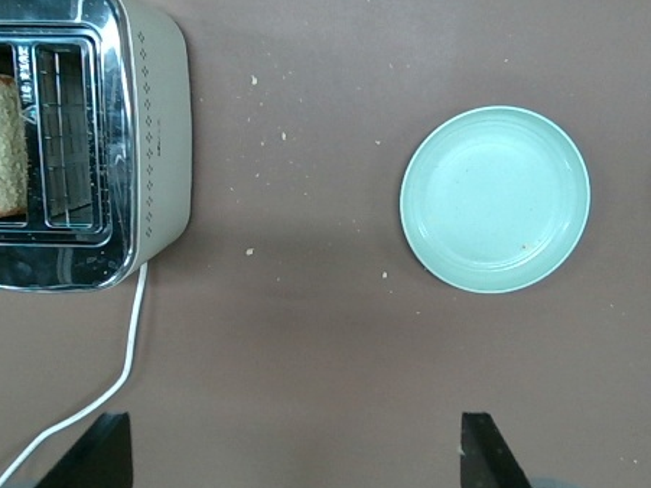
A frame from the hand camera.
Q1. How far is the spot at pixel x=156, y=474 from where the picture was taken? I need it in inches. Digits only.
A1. 27.2

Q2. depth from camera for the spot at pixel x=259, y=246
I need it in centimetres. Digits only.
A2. 61.9

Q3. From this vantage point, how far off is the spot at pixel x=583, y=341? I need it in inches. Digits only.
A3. 24.9

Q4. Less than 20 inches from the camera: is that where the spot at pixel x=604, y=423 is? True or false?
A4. False.

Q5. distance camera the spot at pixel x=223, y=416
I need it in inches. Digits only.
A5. 26.4

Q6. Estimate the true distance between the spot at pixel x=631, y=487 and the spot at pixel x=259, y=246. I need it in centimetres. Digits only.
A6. 52.7

